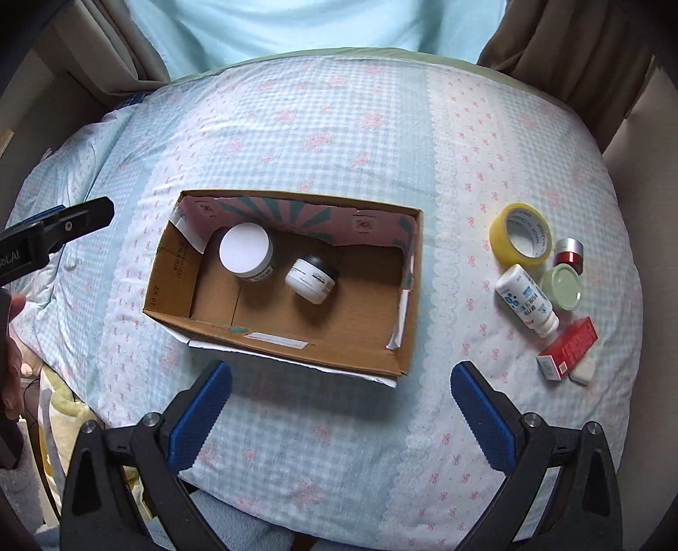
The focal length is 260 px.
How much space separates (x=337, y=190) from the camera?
1.243ft

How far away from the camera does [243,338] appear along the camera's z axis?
0.26 metres

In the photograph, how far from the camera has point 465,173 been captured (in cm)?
36.0

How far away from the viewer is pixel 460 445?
0.28m

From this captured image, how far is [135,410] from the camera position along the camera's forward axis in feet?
1.09

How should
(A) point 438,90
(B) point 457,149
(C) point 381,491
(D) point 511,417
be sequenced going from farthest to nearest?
(A) point 438,90 → (B) point 457,149 → (C) point 381,491 → (D) point 511,417

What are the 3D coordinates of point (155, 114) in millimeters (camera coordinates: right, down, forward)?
(-585, -560, 523)

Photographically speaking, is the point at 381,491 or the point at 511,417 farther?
the point at 381,491

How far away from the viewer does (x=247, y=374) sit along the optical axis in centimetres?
33.2

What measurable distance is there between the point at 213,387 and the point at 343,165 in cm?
38.4

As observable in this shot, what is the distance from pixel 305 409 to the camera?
314 millimetres

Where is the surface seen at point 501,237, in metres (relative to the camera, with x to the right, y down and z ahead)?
(0.225, -0.074, 0.305)

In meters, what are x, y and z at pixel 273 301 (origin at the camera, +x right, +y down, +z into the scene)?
(-0.092, 0.015, 0.352)

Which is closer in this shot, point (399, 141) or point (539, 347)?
point (539, 347)

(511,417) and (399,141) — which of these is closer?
(511,417)

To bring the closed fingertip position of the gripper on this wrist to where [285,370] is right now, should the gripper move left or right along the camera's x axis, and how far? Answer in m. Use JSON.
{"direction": "left", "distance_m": 0.072}

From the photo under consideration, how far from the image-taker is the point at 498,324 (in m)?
0.31

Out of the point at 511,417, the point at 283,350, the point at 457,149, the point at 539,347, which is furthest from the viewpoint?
the point at 457,149

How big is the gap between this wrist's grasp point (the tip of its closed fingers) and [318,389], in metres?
0.21

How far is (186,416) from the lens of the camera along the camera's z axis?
69mm

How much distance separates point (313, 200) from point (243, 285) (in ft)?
0.55

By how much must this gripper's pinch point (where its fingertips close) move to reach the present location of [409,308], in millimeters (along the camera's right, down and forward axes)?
(65, -20, 112)

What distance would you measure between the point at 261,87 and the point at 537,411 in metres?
0.85

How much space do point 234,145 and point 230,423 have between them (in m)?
0.50

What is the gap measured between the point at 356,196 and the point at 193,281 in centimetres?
27.9

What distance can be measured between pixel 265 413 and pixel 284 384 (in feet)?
0.17

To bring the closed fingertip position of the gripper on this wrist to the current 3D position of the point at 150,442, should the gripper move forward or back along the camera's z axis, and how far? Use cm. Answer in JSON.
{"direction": "back", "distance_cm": 7.6}
